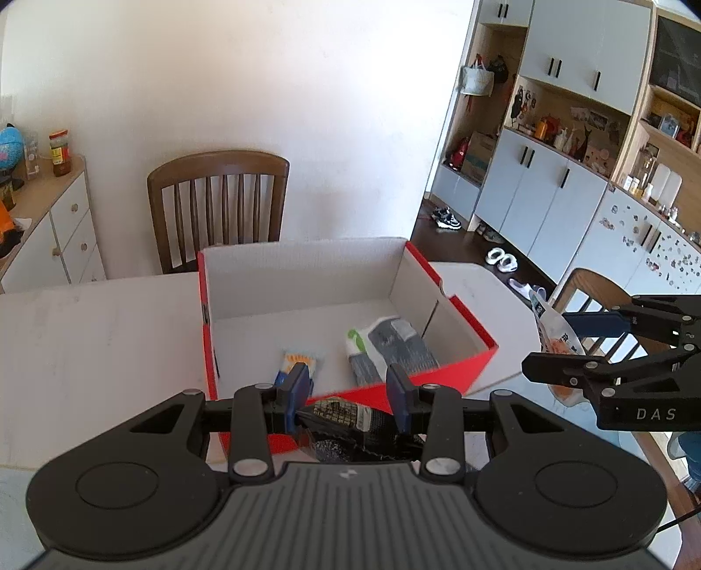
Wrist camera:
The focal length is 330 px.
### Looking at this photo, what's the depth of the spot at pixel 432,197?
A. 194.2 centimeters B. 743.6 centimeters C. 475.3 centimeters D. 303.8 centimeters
D

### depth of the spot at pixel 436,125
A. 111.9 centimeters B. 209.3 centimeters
A

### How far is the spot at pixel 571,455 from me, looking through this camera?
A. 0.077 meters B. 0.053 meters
B

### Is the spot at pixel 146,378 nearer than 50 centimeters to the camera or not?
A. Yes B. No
A

